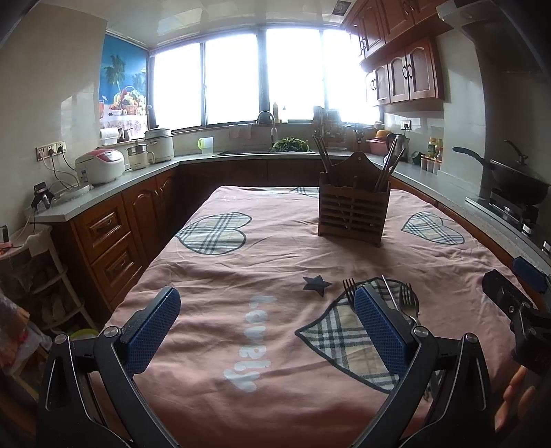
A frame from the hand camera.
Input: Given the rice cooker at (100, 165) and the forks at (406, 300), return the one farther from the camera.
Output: The rice cooker
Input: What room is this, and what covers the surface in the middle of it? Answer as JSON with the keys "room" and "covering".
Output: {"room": "kitchen", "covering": "pink cloth"}
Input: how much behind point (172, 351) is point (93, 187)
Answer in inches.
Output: Approx. 28.8 inches
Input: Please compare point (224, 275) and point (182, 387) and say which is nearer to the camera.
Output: Point (182, 387)
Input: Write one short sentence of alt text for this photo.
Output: Cutlery and a slatted brown holder sit on a cloth with plaid heart patches, with wooden cabinets and bright windows behind.
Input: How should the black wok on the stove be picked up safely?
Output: Grip it by its long handle and keep it level, in case it is hot or has something in it.
